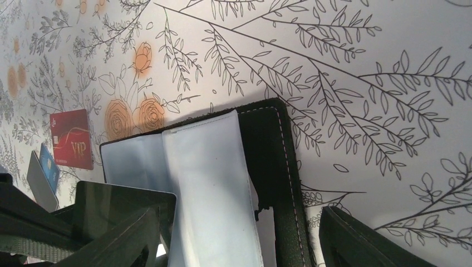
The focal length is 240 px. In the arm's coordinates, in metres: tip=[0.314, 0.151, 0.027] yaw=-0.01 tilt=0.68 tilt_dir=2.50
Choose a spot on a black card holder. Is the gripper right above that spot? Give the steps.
Black card holder: pixel (262, 115)
Spot straight below the gripper: (261, 208)
Offset right in the image ~ 0.002 m
Offset up in the image ~ 0.042 m
Image right, in the arm's axes = (cos(yaw), sin(yaw)) = (cos(-0.01), sin(-0.01)) = (1.000, -0.010)
Image up, in the arm's axes = (-sin(yaw), cos(yaw)) = (0.010, 1.000)
Move = offset right * image right + offset up * image up = 0.002 * (1.000, -0.010) + 0.042 * (0.010, 1.000) = (0.002, 0.042) m
Goal = tip + move = (0.314, 0.151) + (0.002, 0.042) = (0.316, 0.193) m
Distance to move = sqrt(0.002**2 + 0.042**2) = 0.042 m
Lined up (within 0.02 m)? 0.042 >= 0.02, so no
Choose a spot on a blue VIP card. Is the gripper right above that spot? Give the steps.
Blue VIP card: pixel (49, 168)
Spot straight below the gripper: (261, 208)
Offset right in the image ~ -0.271 m
Offset up in the image ~ -0.009 m, after correcting for the viewing angle (in raw pixels, the point is above the landing spot)
Image right, in the arm's axes = (cos(yaw), sin(yaw)) = (cos(-0.01), sin(-0.01)) = (1.000, -0.010)
Image up, in the arm's axes = (-sin(yaw), cos(yaw)) = (0.010, 1.000)
Move = offset right * image right + offset up * image up = -0.271 * (1.000, -0.010) + (-0.009) * (0.010, 1.000) = (-0.271, -0.006) m
Goal = tip + move = (0.314, 0.151) + (-0.271, -0.006) = (0.043, 0.145) m
Distance to move = sqrt((-0.271)**2 + (-0.006)**2) = 0.271 m
Lined up (within 0.02 m)? 0.271 >= 0.02, so no
